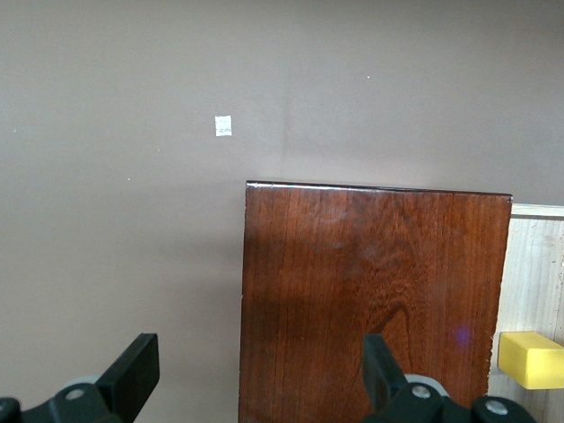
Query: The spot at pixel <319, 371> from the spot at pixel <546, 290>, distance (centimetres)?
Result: I'd say 32.2 centimetres.
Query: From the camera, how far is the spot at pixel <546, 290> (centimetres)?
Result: About 44.1 centimetres from the camera.
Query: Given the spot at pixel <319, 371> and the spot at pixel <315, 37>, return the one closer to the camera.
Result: The spot at pixel <319, 371> is nearer.
